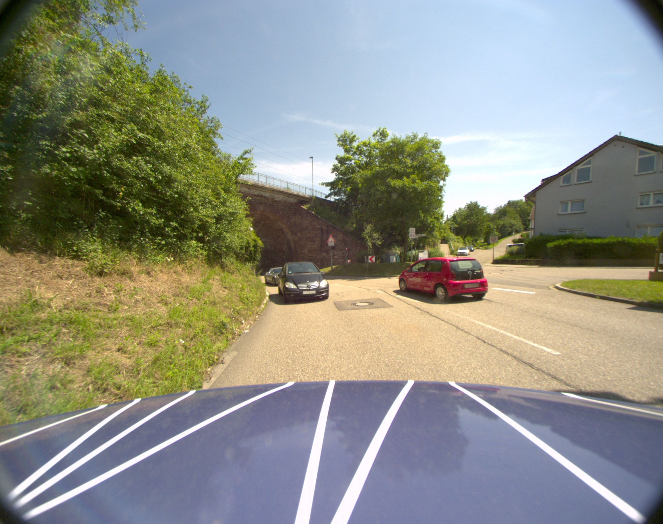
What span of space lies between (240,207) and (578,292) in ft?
41.9

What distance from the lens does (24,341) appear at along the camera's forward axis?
2.38 metres

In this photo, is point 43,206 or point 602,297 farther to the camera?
point 602,297

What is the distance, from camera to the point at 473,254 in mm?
46322

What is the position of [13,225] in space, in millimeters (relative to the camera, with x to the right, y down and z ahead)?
(-4730, -580, 3446)

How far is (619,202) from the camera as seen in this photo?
67.7 ft

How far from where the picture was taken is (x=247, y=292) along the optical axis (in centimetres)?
888

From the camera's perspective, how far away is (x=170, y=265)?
6.29 meters

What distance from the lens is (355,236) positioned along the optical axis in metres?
26.5

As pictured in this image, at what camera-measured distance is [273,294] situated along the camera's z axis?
12.9 meters

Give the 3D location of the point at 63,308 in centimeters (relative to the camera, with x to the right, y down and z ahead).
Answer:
(-354, 58, 307)

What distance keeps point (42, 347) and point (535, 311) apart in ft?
32.1

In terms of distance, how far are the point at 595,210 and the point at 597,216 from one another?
53 centimetres

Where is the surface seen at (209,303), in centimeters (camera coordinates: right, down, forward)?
(-303, 96, 575)

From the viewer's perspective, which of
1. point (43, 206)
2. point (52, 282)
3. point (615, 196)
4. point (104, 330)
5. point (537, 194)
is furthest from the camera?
point (537, 194)

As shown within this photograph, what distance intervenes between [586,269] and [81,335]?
27.7 m

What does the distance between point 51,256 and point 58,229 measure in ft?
3.31

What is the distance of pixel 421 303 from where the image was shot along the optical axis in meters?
8.42

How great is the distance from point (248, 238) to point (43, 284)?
11082 mm

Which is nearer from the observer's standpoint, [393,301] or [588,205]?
[393,301]

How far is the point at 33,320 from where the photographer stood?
2594 millimetres

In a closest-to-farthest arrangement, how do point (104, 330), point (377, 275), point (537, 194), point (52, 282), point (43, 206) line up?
point (104, 330) → point (52, 282) → point (43, 206) → point (377, 275) → point (537, 194)

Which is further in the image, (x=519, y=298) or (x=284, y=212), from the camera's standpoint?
(x=284, y=212)
